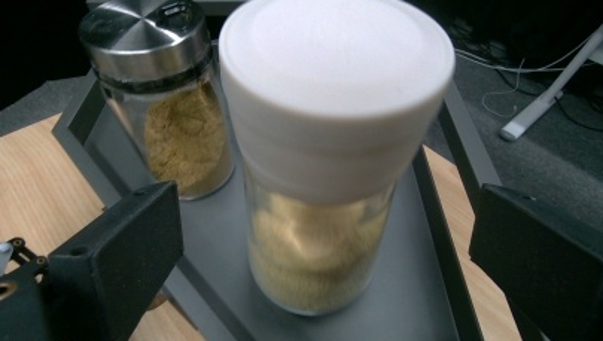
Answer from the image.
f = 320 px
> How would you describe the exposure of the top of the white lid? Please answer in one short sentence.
The top of the white lid is very bright, with little surface detail visible.
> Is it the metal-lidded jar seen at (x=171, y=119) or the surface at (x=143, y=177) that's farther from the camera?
The surface at (x=143, y=177).
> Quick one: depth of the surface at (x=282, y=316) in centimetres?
19.1 centimetres.
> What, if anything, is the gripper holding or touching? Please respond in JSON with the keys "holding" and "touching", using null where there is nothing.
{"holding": null, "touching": null}
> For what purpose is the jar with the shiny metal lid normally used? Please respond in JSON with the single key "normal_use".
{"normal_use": "storing and dispensing a dry seasoning or powder"}
